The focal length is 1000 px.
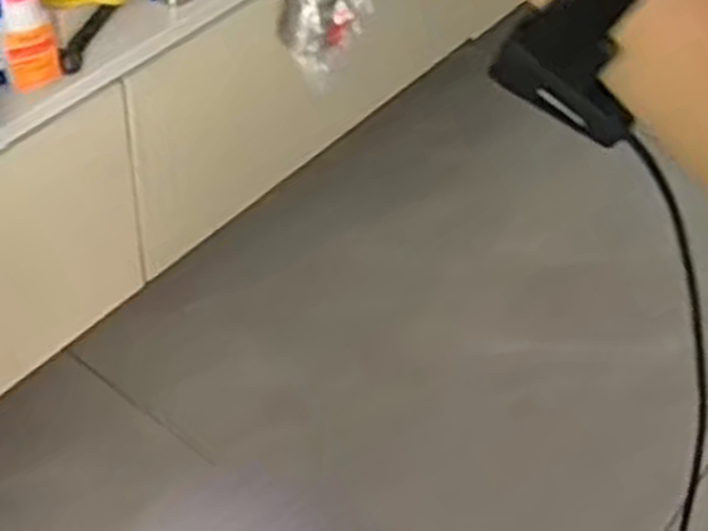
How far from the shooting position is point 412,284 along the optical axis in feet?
3.785

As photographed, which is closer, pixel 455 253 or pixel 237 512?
pixel 237 512

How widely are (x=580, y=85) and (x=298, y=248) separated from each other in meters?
0.707

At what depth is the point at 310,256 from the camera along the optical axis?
45.12 inches

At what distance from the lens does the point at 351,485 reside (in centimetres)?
99.3

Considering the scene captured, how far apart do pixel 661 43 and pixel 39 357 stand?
1.938ft

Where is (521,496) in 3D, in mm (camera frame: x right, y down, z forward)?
(162, 223, 956)

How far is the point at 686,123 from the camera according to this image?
392 millimetres

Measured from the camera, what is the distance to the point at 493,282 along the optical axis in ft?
3.731

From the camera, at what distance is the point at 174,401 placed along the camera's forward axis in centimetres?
103.7

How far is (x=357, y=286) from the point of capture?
1.154 meters

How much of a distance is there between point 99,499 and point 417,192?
47.4 cm

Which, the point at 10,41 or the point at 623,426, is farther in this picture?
the point at 623,426

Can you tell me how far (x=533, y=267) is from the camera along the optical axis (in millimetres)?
1119

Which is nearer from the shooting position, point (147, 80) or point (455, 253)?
point (147, 80)

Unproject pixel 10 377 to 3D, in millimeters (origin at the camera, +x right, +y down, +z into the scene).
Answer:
(-281, 92, 805)

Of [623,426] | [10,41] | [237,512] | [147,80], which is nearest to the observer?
[237,512]

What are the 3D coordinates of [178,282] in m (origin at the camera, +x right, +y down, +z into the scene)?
(-0.196, 0.019, 1.112)

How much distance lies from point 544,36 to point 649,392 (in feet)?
2.017

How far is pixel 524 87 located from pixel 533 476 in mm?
568

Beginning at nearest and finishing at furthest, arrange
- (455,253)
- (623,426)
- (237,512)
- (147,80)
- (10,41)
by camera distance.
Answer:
(237,512), (10,41), (147,80), (623,426), (455,253)

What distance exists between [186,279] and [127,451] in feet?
0.684

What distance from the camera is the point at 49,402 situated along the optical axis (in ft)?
3.303
